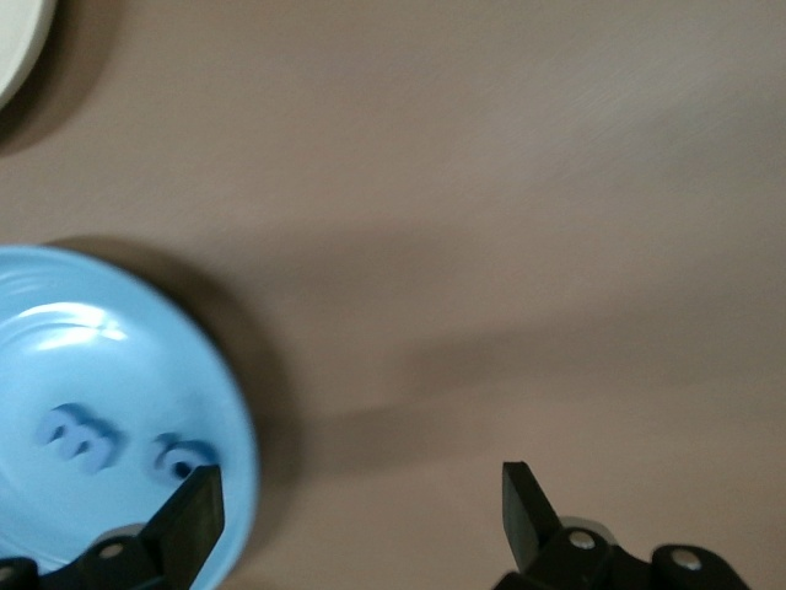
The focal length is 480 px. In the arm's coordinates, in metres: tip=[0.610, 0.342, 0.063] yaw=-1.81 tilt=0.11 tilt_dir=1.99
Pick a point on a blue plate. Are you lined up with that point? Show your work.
Blue plate: at (120, 398)
Where the gripper would land: (384, 394)
Gap right in the image ≈ -0.129 m
Gap up in the image ≈ -0.002 m
Image right, in the arm's axes = (cos(yaw), sin(yaw)) = (cos(-1.81), sin(-1.81)) = (-0.237, -0.972)
Image up, in the arm's axes = (-sin(yaw), cos(yaw)) = (0.972, -0.237)
Move = gap right × image right + gap up × image up = -0.129 × (-0.237, -0.972) + (-0.002) × (0.972, -0.237) = (0.029, 0.126) m
New position = tip + move = (0.610, 0.342) + (0.029, 0.126) = (0.639, 0.468) m
Distance to move = √(0.029² + 0.126²) = 0.129 m
Lined up (within 0.02 m)? 0.129 ≥ 0.02, so no
